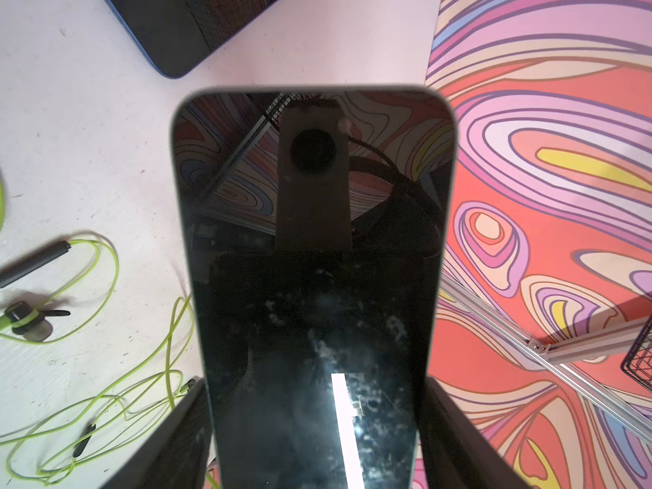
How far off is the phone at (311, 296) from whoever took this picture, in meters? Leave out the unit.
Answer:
0.081
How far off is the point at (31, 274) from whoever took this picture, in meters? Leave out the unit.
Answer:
0.150
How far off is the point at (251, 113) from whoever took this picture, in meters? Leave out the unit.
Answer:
0.067
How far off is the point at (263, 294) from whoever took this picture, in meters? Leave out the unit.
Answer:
0.081
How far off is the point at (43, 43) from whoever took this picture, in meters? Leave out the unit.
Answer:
0.109
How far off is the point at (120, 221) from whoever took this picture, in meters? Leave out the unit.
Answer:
0.174
